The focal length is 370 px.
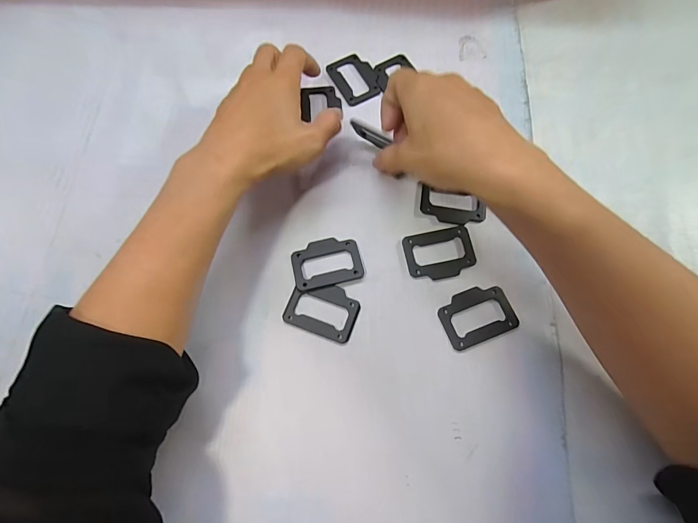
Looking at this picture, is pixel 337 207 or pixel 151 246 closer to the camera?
pixel 151 246

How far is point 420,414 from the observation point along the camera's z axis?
0.807ft

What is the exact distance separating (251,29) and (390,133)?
20.7cm

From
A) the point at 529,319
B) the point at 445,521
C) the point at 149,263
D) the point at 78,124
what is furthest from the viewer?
the point at 78,124

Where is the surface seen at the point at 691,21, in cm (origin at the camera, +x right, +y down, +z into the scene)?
(32.1, -22.5, 34.4)

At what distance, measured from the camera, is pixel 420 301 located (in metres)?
0.27

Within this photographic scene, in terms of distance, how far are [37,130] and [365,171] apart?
297 mm

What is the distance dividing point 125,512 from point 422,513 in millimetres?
166

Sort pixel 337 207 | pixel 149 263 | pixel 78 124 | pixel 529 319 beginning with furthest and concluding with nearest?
pixel 78 124 → pixel 337 207 → pixel 529 319 → pixel 149 263

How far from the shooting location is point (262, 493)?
236 mm

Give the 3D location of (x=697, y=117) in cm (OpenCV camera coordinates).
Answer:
(30.1, -12.4, 31.7)

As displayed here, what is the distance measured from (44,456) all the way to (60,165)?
260mm

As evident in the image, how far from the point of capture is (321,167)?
311 millimetres

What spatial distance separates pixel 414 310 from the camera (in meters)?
0.27

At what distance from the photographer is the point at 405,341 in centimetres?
26.1

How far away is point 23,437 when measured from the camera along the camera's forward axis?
16.2cm

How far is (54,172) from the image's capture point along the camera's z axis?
316mm

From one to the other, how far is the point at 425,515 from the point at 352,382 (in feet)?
0.30

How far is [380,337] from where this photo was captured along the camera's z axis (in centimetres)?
26.3

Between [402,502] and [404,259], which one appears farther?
[404,259]

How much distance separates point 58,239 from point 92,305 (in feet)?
0.53

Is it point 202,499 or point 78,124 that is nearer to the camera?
point 202,499

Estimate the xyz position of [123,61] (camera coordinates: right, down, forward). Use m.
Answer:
(-0.217, -0.192, 0.353)
